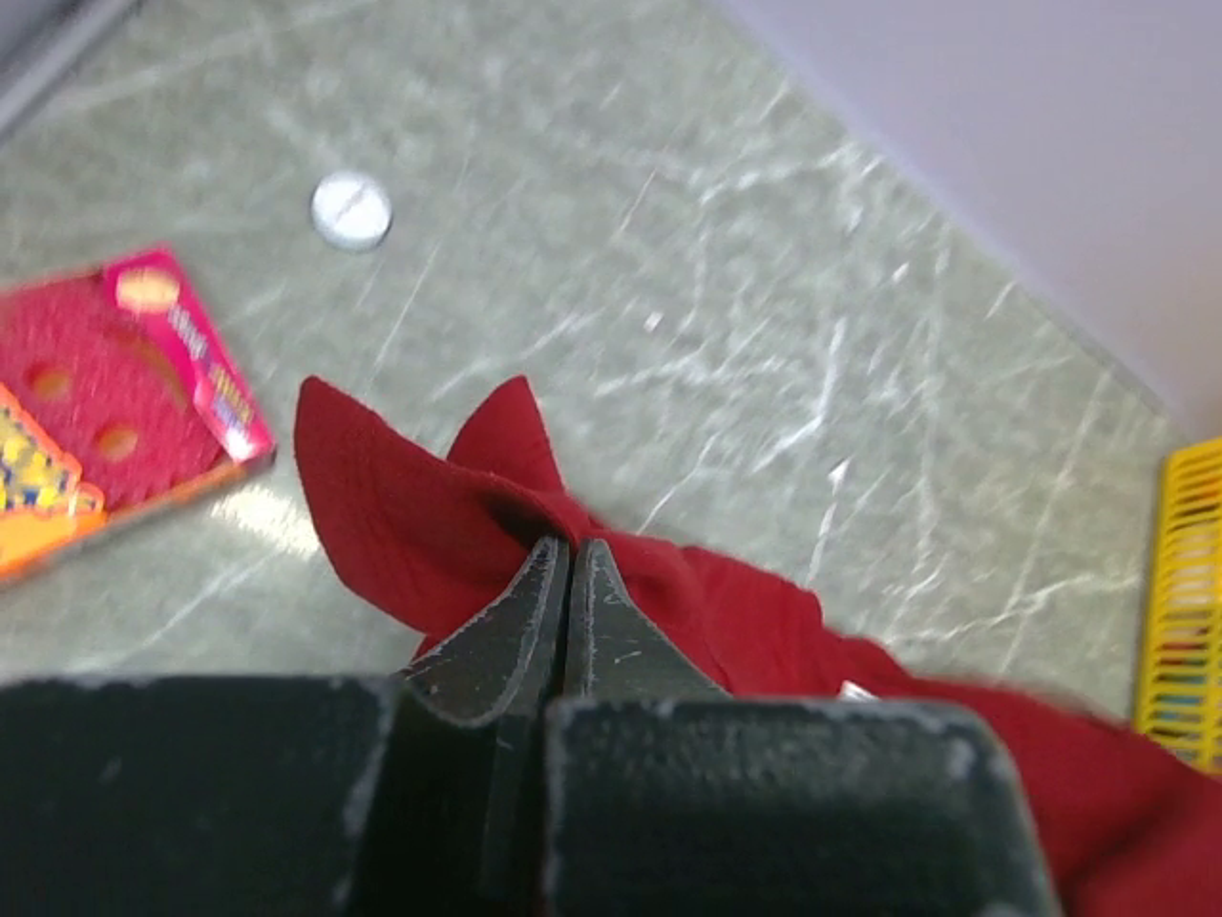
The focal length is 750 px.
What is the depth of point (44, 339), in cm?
30.5
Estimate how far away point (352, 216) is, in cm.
41.2
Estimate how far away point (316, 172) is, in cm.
41.0
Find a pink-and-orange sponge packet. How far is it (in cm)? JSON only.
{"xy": [128, 411], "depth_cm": 31.3}
